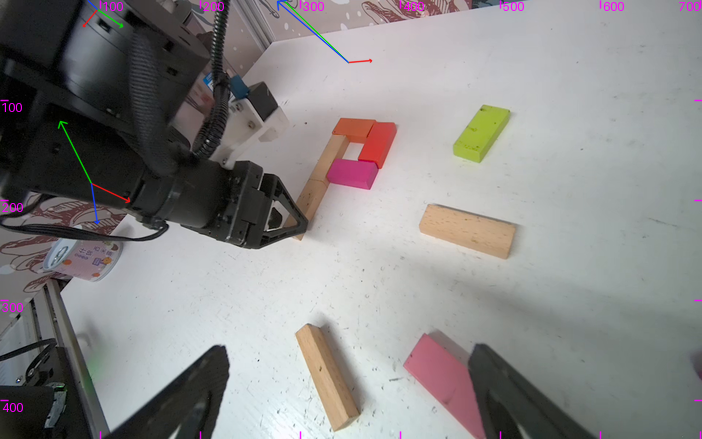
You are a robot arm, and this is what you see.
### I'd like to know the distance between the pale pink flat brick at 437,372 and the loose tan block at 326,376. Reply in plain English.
Estimated: 8.4 centimeters.

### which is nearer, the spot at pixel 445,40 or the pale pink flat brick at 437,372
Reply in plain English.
The closer one is the pale pink flat brick at 437,372.

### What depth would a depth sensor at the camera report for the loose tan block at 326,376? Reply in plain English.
That's 19.4 centimeters.

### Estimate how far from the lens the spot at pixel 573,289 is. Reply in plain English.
Roughly 18.2 centimeters from the viewpoint.

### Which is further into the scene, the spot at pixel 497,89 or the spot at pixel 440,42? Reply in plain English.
Probably the spot at pixel 440,42.

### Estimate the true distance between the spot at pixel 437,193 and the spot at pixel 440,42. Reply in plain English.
My estimate is 26.9 centimeters.

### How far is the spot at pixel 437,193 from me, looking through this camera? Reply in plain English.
It's about 26.2 centimeters away.

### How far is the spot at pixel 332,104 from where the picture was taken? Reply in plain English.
Maybe 41.9 centimeters.

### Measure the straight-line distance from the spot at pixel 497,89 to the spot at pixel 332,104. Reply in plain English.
Just about 24.2 centimeters.

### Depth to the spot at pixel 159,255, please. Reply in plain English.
The camera is 40.0 centimeters from the spot at pixel 159,255.

